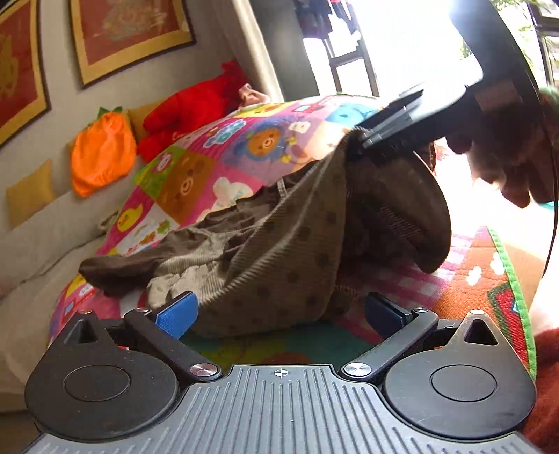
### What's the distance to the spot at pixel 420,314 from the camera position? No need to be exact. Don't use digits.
Eighty-nine millimetres

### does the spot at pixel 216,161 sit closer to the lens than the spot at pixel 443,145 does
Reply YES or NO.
NO

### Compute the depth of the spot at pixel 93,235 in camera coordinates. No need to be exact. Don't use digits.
Nine hundred seventy-five millimetres

